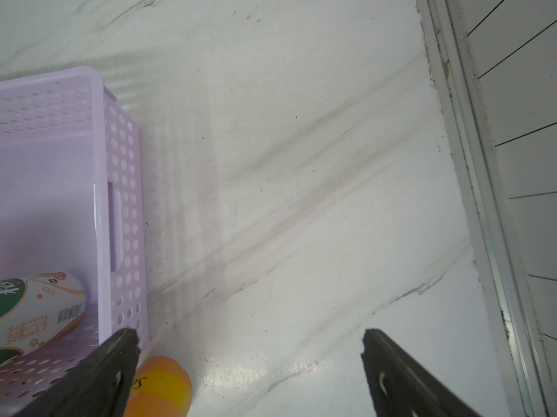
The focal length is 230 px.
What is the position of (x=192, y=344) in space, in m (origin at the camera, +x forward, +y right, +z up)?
(0.239, -0.093, -0.135)

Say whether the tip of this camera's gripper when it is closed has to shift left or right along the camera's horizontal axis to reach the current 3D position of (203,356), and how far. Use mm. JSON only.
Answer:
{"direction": "left", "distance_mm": 68}

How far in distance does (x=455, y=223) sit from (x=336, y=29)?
234mm

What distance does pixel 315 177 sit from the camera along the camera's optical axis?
0.851 ft

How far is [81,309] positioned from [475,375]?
1.308 ft

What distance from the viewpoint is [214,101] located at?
0.26m

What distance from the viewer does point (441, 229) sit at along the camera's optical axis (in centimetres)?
26.1

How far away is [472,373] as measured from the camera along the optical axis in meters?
0.25

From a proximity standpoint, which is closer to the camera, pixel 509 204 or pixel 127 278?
pixel 127 278

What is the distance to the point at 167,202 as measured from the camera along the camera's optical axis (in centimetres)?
25.0

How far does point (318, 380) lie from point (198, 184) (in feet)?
0.74

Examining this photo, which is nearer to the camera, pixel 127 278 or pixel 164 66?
pixel 127 278

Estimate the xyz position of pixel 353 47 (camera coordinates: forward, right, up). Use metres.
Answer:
(0.276, 0.082, 0.169)

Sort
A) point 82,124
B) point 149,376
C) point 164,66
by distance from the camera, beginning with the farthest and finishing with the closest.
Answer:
point 164,66 → point 82,124 → point 149,376

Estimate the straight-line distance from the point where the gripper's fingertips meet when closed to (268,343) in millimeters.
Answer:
168

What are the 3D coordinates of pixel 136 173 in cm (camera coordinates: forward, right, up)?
(23.5, -15.4, 3.6)

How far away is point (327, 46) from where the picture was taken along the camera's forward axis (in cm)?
27.4

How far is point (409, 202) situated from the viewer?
10.31 inches

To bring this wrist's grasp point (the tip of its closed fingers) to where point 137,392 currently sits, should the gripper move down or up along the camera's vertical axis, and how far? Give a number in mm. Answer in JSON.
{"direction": "down", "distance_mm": 89}

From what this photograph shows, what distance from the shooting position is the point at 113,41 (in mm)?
266

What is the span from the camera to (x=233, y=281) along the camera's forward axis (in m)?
0.25

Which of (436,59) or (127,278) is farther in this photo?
(436,59)

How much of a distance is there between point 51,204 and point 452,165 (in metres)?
0.45

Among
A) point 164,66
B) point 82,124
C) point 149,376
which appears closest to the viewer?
point 149,376

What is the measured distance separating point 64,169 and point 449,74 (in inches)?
18.28

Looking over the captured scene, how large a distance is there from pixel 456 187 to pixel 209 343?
11.72 inches

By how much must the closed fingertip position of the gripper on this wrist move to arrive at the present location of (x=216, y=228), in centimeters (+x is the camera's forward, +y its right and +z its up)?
(15.6, -5.8, 3.0)
